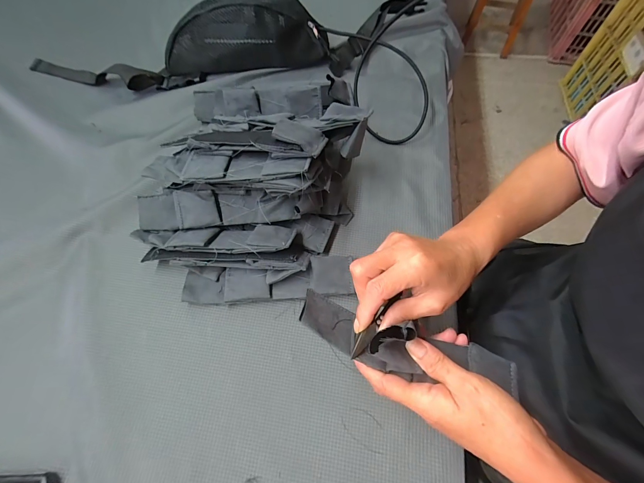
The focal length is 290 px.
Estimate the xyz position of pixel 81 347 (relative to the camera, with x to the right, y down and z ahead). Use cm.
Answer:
(-27.0, 11.9, 32.6)

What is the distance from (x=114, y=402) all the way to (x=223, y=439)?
12.2 centimetres

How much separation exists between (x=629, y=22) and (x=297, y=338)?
6.232 feet

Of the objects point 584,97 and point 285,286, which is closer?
point 285,286

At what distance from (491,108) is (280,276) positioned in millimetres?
1714

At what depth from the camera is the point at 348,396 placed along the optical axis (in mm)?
297

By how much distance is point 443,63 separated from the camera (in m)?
0.510

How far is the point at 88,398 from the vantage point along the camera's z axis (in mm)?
304

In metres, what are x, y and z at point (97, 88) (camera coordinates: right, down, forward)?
(-0.425, -0.290, 0.550)

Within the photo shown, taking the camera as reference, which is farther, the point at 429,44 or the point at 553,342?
the point at 429,44

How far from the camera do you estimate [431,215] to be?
38.6 centimetres

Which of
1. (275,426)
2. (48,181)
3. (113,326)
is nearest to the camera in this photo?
(275,426)

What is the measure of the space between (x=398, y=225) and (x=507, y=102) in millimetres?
1642

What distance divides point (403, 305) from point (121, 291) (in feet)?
1.098

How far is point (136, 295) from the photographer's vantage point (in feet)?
1.166

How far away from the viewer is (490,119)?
1.502m

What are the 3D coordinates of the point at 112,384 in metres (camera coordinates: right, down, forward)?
(-0.223, 0.152, 0.310)

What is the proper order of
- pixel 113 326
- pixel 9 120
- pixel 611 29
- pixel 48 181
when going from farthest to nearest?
pixel 611 29 > pixel 9 120 > pixel 48 181 > pixel 113 326

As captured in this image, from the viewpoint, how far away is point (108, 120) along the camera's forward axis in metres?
0.499

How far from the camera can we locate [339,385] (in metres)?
0.302

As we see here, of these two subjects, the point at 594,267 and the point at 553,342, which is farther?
the point at 553,342

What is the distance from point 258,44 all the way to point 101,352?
0.512 m

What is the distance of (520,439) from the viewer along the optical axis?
0.591 ft
